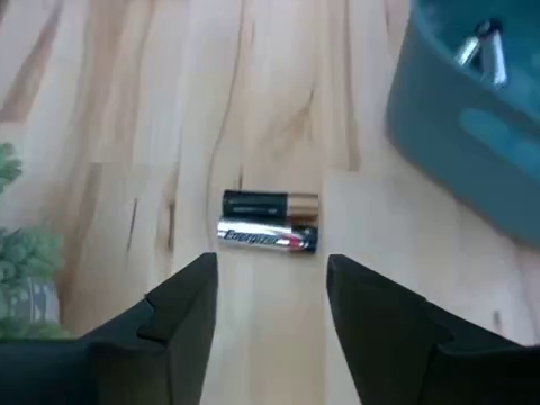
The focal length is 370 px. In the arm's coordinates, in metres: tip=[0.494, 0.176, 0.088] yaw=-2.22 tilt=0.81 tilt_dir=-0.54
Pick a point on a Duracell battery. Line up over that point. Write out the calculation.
Duracell battery: at (296, 206)
Spot straight below the gripper: (279, 311)
Offset right in the picture: about 0.011 m
Offset up in the picture: about 0.048 m
Picture right, in the arm's axes = (cos(yaw), sin(yaw)) = (cos(-2.22), sin(-2.22)) = (-0.605, -0.797)
Picture up, in the arm's axes = (-sin(yaw), cos(yaw)) = (0.797, -0.605)
Move = offset right * picture right + offset up * picture up = 0.011 * (-0.605, -0.797) + 0.048 * (0.797, -0.605) = (0.032, -0.038) m
Goal = tip + move = (0.494, 0.176) + (0.032, -0.038) = (0.526, 0.138) m
Length of the move = sqrt(0.032^2 + (-0.038)^2) = 0.050 m
Lined up before moving (within 0.02 m)? 0.050 >= 0.02, so no
